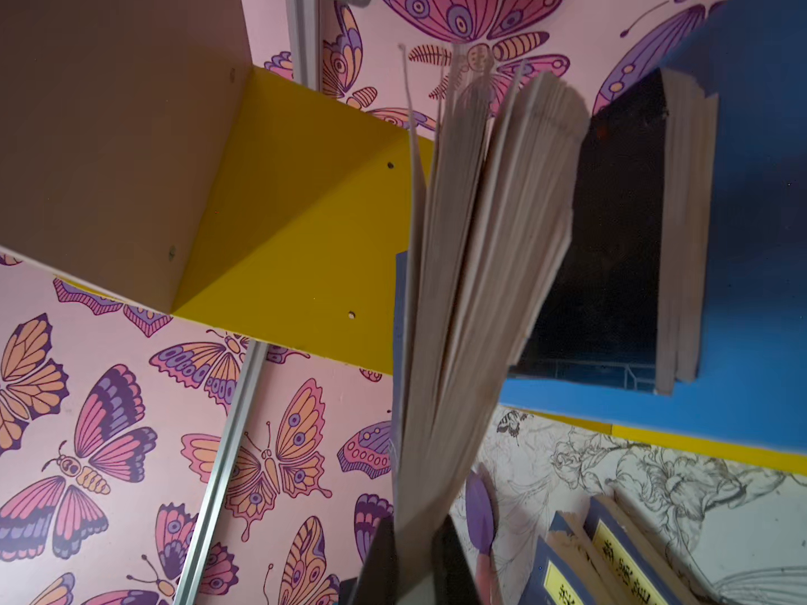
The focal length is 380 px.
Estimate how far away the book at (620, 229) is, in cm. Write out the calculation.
Physical span ≈ 13.8 cm
Edges: (602, 384), (638, 81)
Span in the image = √((638 - 602)² + (384 - 81)²) = 305 px
Depth = focal length · physical span / span in the image = 380 · 13.8 / 305 = 17.2 cm
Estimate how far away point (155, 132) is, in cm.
19.5
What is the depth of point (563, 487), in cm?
41.5
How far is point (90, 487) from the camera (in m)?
0.606
